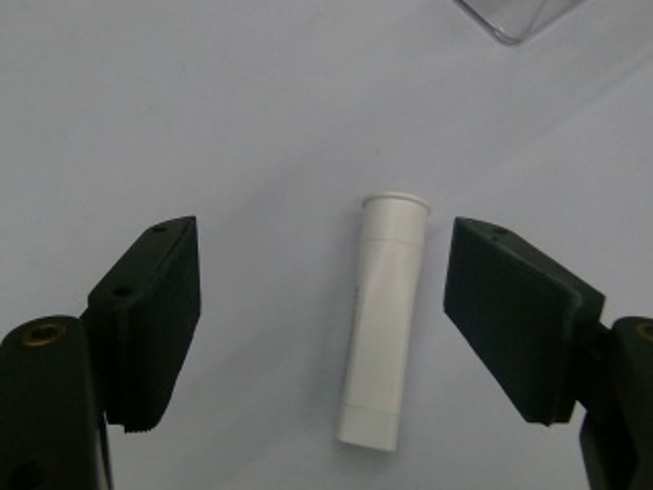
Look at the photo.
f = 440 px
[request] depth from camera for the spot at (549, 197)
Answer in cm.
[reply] about 19.2 centimetres
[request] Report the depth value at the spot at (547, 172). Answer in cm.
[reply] about 19.6 centimetres
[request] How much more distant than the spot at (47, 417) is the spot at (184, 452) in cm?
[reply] about 11.4 centimetres
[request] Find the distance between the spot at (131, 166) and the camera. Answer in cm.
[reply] about 20.1 centimetres
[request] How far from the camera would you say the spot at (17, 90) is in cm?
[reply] about 21.5 centimetres
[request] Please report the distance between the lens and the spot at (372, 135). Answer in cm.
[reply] about 20.3 centimetres
